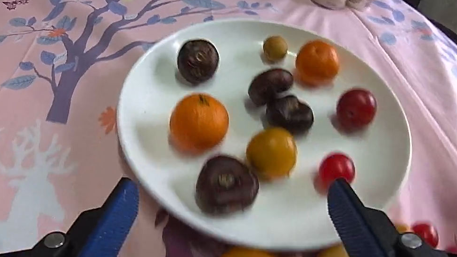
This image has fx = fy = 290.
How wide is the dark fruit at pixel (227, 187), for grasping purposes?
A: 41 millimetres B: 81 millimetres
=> A
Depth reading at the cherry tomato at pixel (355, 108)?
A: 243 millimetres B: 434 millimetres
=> A
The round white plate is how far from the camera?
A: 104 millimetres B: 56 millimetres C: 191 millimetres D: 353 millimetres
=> C
